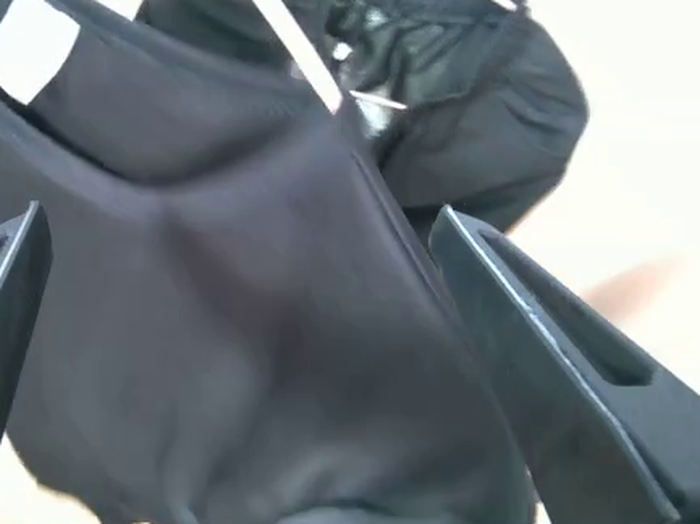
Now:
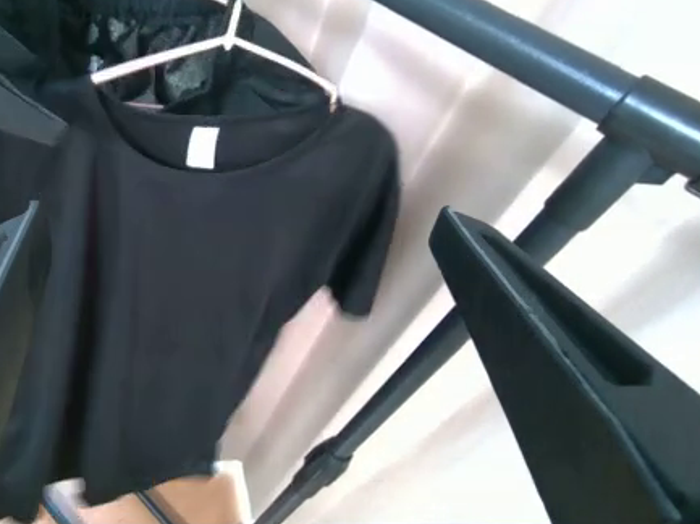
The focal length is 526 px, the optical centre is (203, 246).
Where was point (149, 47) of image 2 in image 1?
[402, 41]
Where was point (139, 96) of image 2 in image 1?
[371, 90]
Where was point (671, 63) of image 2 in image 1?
out of view
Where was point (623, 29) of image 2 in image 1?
out of view
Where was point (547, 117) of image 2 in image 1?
out of view
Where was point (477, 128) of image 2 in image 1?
out of view
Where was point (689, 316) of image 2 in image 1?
out of view
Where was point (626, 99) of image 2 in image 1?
out of view
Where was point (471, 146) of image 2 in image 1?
out of view
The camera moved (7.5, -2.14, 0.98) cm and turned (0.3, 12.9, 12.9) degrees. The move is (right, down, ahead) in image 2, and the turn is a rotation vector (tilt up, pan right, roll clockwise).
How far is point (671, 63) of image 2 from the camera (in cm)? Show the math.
Same point in image 1: out of view, so can't triangulate
Estimated depth ≈ 36.5 cm
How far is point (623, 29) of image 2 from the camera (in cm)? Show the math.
Same point in image 1: out of view, so can't triangulate
Estimated depth ≈ 38.0 cm
